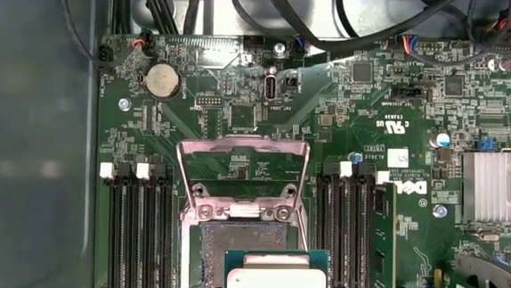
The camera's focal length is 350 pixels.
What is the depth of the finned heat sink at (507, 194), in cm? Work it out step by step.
Physical size ≈ 4.1 cm
Edge pixels: (507, 153), (507, 221)
Size in pixels = 221 - 153 = 68 px
Distance = focal length * physical size / size in pixels = 350 * 4.1 / 68 = 21.1 cm
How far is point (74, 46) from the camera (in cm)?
18.9
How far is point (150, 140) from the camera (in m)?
0.22
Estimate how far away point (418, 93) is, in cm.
21.0
